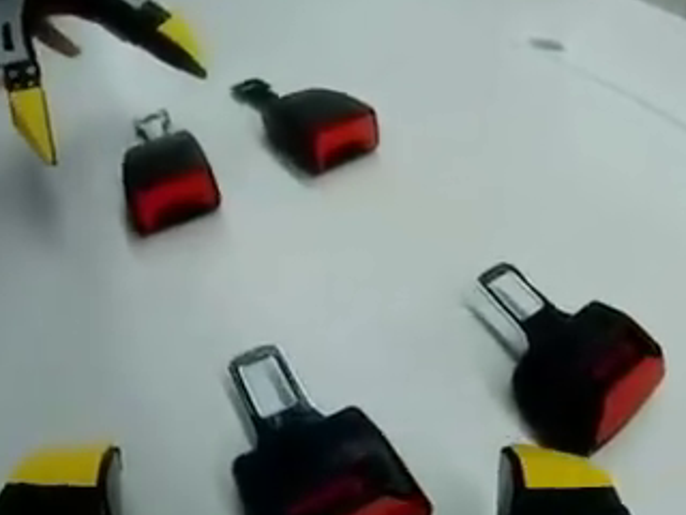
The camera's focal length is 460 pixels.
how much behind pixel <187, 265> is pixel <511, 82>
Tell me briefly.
Around 14.0 cm, I think.
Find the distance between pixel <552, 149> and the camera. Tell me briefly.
I'd estimate 29.7 cm.
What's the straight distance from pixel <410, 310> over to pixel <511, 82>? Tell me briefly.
Looks like 27.0 cm.
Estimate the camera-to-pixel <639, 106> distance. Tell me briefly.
Roughly 34.2 cm.
